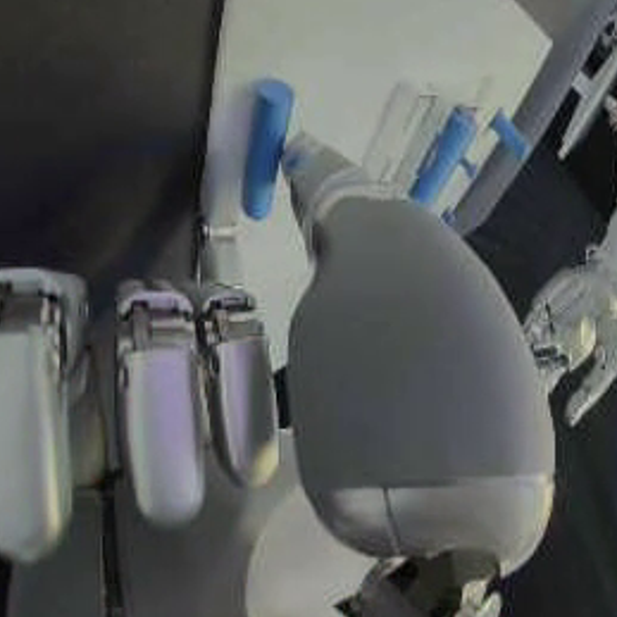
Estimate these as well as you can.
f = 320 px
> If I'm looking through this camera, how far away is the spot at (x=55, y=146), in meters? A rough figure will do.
Roughly 0.07 m.
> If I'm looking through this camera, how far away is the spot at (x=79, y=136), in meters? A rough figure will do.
Roughly 0.08 m.
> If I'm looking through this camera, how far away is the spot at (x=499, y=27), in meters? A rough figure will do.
Roughly 0.17 m.
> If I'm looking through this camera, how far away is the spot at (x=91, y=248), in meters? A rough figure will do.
Roughly 0.11 m.
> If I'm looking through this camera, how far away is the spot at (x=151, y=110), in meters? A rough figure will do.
Roughly 0.09 m.
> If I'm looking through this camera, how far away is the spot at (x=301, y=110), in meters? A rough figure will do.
Roughly 0.13 m.
